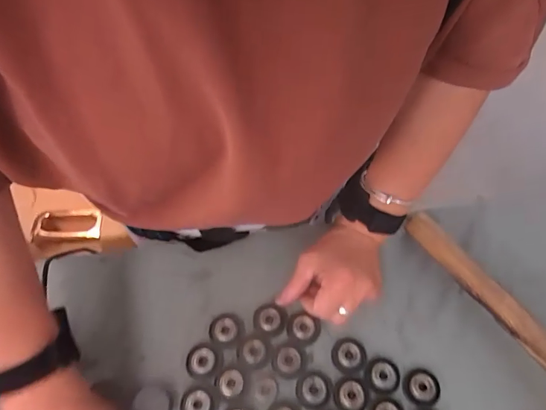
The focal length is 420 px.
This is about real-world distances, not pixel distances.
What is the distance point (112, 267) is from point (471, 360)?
37.9 cm

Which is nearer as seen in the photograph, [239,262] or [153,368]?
[153,368]

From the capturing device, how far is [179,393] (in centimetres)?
38.2

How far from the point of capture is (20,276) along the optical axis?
307 millimetres

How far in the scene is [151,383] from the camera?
384 mm

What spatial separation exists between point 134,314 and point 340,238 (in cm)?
22.1

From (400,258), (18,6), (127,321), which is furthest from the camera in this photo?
(400,258)

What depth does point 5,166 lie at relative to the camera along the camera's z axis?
0.263m

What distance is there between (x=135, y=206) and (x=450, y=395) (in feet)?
1.077

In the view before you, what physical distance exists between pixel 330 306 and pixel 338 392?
3.13 inches

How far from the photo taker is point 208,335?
16.20 inches

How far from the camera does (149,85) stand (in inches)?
8.09

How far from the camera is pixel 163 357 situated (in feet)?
1.312

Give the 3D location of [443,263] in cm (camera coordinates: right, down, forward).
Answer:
(17.7, 6.1, 43.4)

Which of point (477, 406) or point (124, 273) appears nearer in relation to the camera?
point (477, 406)

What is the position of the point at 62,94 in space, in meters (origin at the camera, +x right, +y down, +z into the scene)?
(-0.103, -0.054, 0.205)

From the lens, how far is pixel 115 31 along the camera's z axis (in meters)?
0.188

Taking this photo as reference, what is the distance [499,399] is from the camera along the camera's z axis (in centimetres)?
38.6

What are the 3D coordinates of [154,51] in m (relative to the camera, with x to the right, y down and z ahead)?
(-0.055, -0.071, 0.193)

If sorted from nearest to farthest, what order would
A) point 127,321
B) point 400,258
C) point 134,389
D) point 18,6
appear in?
point 18,6 < point 134,389 < point 127,321 < point 400,258

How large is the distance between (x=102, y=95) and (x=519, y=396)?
16.86 inches

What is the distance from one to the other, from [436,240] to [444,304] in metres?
0.066
